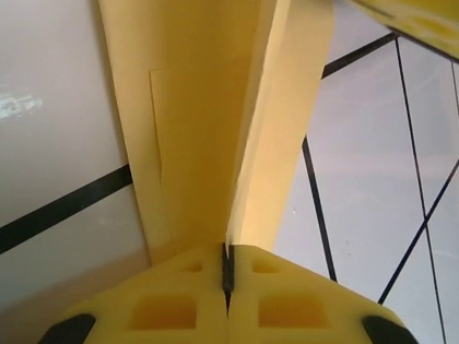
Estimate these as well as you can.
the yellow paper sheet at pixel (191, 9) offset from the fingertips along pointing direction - 1 inch.
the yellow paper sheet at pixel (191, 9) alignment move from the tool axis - 0 inches to the left, 2 inches up.
